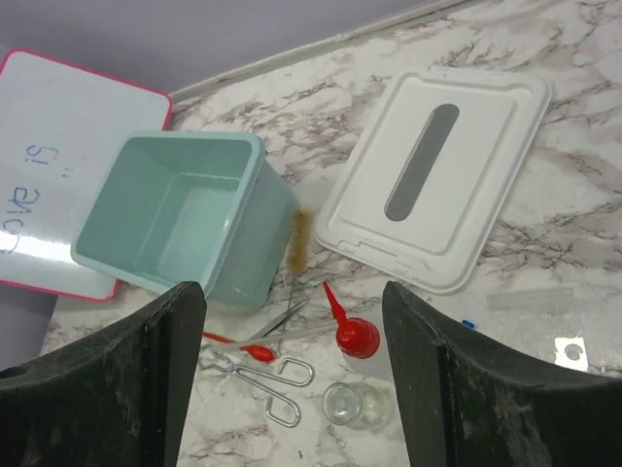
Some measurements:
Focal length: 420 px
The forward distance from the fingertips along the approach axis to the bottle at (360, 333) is 8 cm.
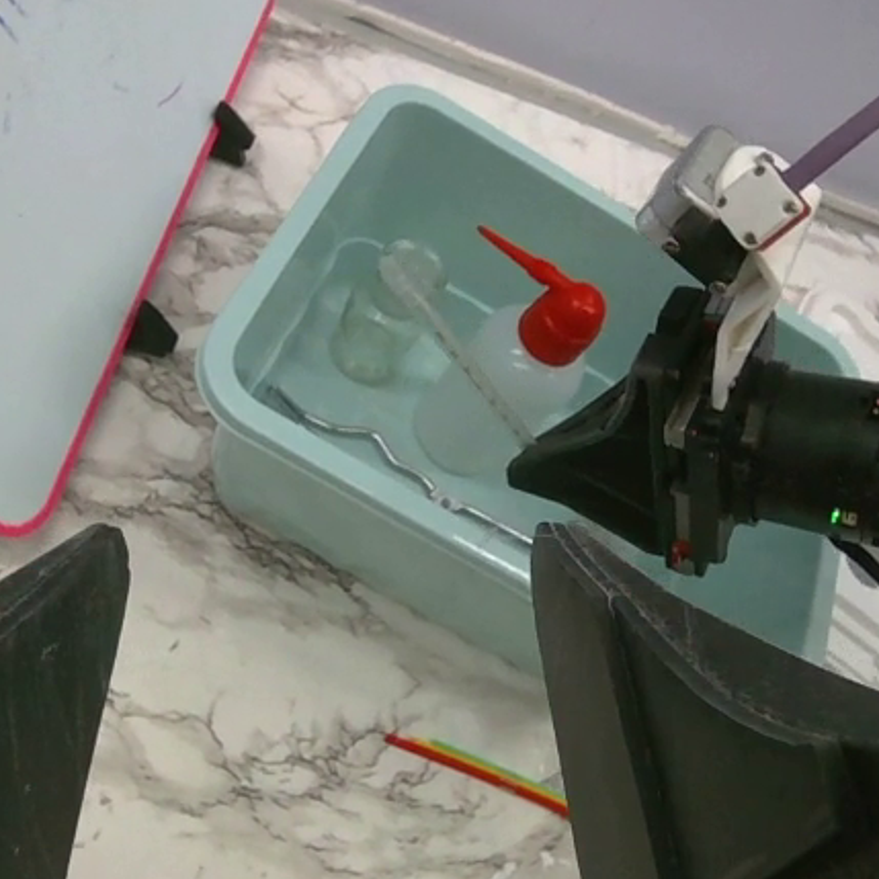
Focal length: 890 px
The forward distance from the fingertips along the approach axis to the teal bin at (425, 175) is 32 cm.
